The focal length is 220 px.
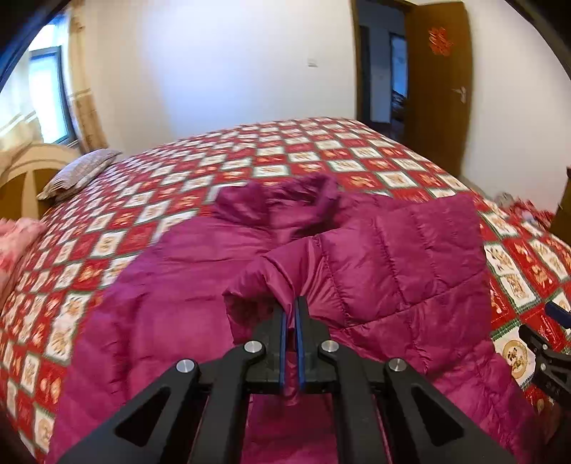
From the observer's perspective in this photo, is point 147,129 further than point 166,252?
Yes

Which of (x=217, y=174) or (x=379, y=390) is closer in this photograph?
(x=379, y=390)

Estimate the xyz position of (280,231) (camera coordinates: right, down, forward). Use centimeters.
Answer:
(-1.0, -2.1, 31.9)

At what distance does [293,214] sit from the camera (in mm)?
346

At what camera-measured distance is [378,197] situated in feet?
1.150

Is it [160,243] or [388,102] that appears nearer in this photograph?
[160,243]

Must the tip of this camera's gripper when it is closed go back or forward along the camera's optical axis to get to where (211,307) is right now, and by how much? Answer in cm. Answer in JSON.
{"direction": "forward", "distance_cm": 7.4}

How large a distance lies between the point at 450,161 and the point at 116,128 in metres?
3.358

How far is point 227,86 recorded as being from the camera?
1.580 m

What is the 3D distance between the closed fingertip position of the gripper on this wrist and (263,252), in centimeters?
16.3

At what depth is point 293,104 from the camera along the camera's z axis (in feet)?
5.893

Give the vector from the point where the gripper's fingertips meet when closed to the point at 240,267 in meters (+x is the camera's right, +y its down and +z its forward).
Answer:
(-0.056, -0.009, 0.129)

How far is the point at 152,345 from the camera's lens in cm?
16.0

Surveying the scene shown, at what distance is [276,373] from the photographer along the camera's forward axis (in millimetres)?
63

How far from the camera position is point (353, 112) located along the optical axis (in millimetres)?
1920

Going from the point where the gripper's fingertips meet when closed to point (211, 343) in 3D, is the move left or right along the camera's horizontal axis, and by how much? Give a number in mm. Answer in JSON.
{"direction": "left", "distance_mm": 68}

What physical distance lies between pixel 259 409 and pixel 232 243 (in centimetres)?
21.0

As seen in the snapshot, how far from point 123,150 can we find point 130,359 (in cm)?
246.5

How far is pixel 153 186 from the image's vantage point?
57.1cm

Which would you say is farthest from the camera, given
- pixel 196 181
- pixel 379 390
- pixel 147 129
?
pixel 147 129

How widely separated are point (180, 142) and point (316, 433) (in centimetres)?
130.4

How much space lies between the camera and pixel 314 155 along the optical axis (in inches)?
23.51

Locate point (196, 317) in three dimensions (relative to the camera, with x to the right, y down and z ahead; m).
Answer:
(-0.088, 0.069, 0.192)

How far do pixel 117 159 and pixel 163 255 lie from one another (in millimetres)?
1482

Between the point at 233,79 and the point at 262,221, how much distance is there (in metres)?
1.992

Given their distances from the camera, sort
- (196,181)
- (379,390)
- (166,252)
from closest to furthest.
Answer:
(379,390) → (166,252) → (196,181)

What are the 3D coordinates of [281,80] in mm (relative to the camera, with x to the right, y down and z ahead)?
(-54, -1547, 1625)
